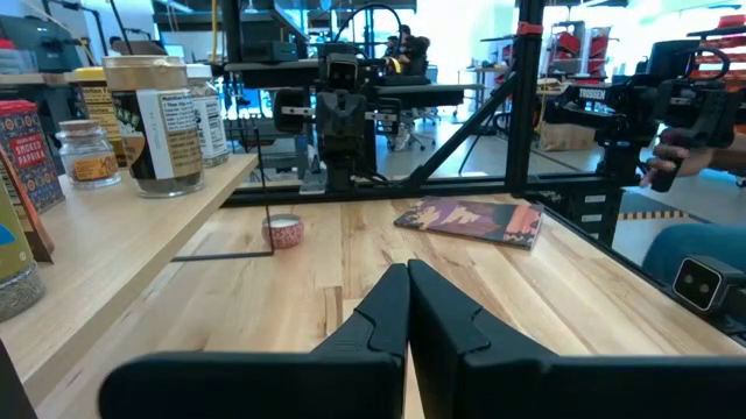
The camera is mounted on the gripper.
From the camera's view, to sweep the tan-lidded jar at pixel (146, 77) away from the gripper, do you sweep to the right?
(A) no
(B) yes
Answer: A
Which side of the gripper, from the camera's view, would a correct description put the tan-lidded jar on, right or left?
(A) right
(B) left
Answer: B
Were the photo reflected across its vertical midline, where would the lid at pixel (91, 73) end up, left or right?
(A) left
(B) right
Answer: B
